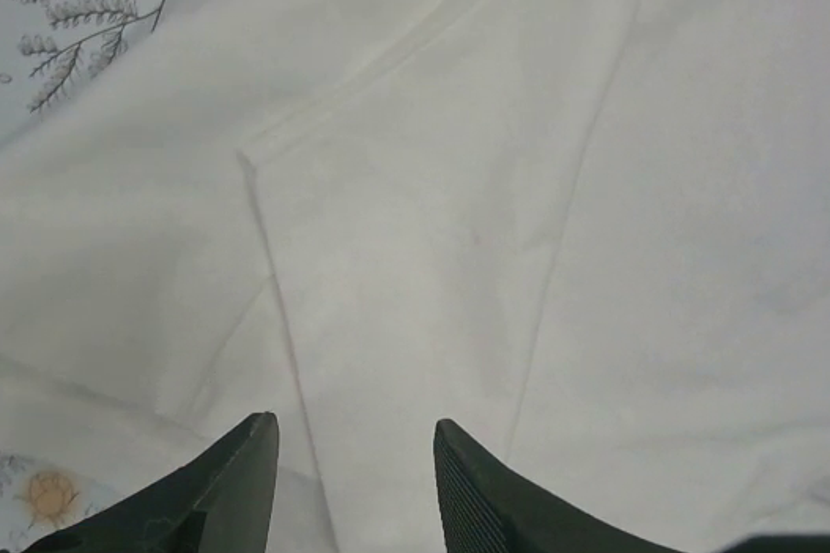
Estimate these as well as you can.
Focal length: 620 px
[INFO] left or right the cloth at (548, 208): right
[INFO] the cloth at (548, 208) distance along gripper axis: 107 millimeters
